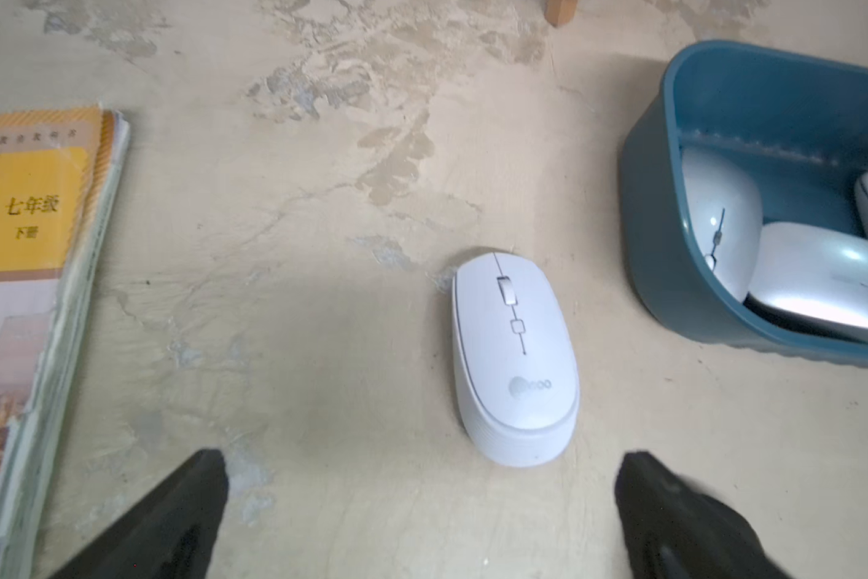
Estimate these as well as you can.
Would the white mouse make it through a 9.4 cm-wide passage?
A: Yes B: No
A: Yes
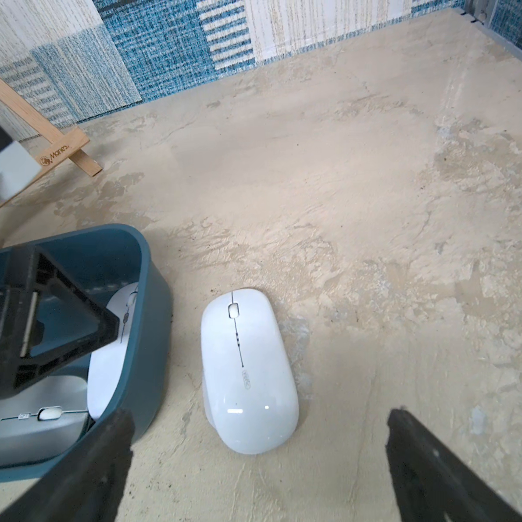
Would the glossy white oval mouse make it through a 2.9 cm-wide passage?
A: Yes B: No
B: No
